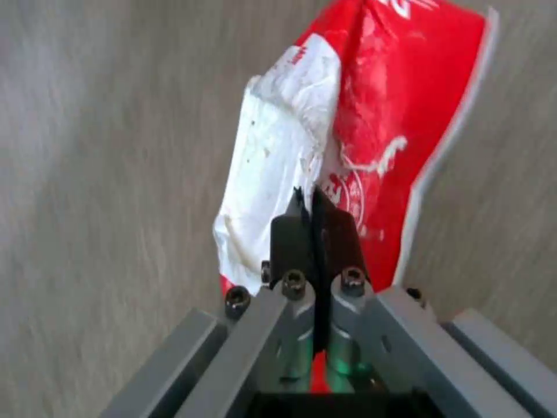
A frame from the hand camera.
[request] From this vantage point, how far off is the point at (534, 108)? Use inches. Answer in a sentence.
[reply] The depth of the point at (534, 108) is 5.9 inches.
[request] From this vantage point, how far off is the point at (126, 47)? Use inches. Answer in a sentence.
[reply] The depth of the point at (126, 47) is 9.5 inches.
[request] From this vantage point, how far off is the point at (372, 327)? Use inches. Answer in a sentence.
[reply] The depth of the point at (372, 327) is 3.3 inches.
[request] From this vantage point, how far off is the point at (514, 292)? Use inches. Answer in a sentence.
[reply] The depth of the point at (514, 292) is 5.3 inches.
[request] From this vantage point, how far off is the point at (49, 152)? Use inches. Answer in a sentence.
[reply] The depth of the point at (49, 152) is 9.4 inches.
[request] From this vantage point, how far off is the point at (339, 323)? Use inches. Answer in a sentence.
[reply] The depth of the point at (339, 323) is 3.6 inches.
